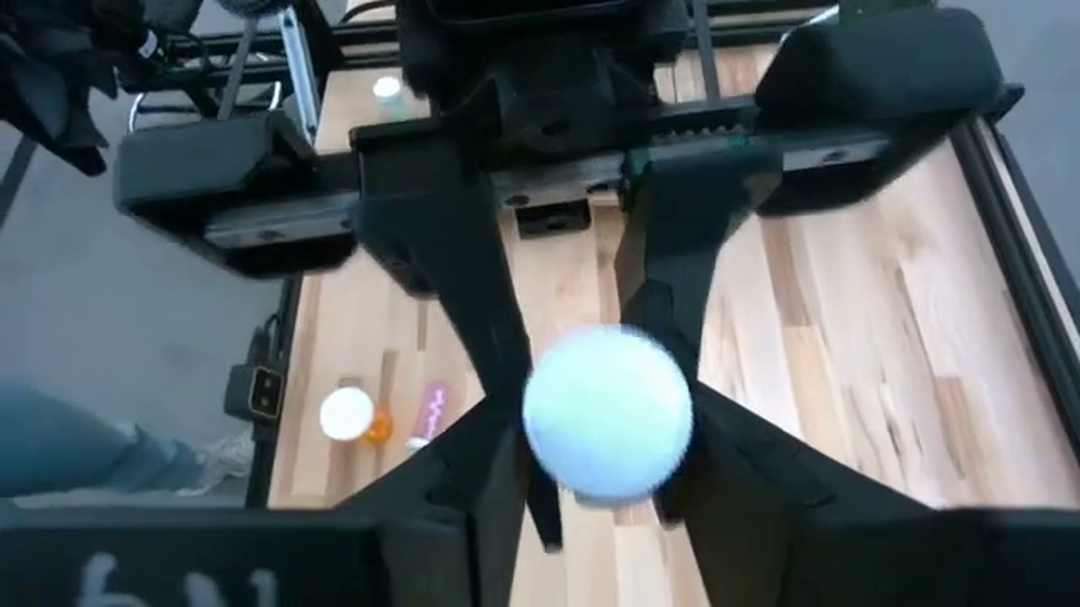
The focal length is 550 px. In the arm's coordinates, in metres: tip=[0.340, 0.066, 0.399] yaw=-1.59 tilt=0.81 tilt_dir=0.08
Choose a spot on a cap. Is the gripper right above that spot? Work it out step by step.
Cap: at (610, 413)
Where the gripper would land: (600, 400)
Gap right in the picture ≈ 0.001 m
Gap up in the picture ≈ -0.010 m
Picture right, in the arm's axes = (cos(yaw), sin(yaw)) = (cos(-1.59), sin(-1.59)) = (-0.019, -1.000)
Picture up, in the arm's axes = (-sin(yaw), cos(yaw)) = (1.000, -0.019)
Move = gap right · picture right + gap up · picture up = 0.001 · (-0.019, -1.000) + (-0.010) · (1.000, -0.019) = (-0.010, -0.001) m
Goal = tip + move = (0.340, 0.066) + (-0.010, -0.001) = (0.330, 0.065) m
Length of the move = √((-0.010)² + (-0.001)²) = 0.010 m
Lined up (within 0.02 m)? 0.010 < 0.02, so yes
